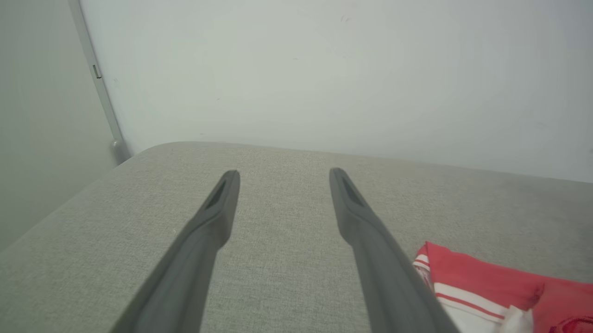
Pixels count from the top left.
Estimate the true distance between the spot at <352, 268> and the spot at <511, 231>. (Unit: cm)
About 23.2 centimeters.
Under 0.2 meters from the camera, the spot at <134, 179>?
no
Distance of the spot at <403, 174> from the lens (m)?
Depth: 0.405 meters.
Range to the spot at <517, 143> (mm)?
Roughly 592 millimeters from the viewpoint.
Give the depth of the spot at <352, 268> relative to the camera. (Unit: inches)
About 9.0 inches.
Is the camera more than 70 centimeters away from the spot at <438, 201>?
no
